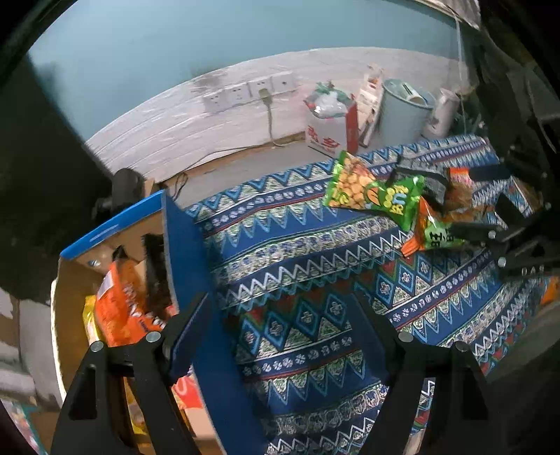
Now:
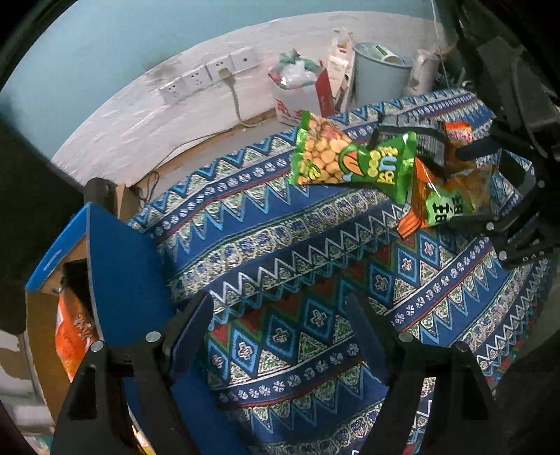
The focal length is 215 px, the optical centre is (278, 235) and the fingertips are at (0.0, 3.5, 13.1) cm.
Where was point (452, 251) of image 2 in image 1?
[443, 272]
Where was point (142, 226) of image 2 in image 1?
[193, 220]
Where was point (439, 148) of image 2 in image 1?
[441, 190]
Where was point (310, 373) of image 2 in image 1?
[326, 350]
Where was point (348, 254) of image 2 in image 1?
[362, 263]
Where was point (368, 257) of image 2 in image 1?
[377, 268]
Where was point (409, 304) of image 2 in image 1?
[405, 308]
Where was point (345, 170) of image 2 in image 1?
[367, 200]
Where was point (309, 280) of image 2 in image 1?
[331, 279]
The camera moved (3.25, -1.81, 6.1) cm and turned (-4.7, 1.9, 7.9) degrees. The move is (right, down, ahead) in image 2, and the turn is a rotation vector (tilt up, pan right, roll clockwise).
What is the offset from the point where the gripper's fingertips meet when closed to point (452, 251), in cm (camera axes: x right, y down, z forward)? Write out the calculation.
In image 1: (443, 272)
Lens distortion: too large to triangulate
Depth by eye: about 18.8 cm
Right of the camera: about 20.0 cm
Down from the camera: about 1.8 cm
From the fingertips = (right, down, depth) - fingertips = (20.0, 1.8, 18.8) - (0.0, 3.5, 13.1) = (20.0, -1.7, 5.7) cm
Between the fingers? no
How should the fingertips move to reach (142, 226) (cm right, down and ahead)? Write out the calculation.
In image 1: (193, 220)
Lens distortion: too large to triangulate
Depth by eye: about 23.7 cm
Right of the camera: about -17.6 cm
Down from the camera: about -1.2 cm
From the fingertips = (right, down, depth) - fingertips = (-17.6, -1.2, 23.7) - (0.0, 3.5, 13.1) = (-17.6, -4.7, 10.6) cm
Between the fingers? no
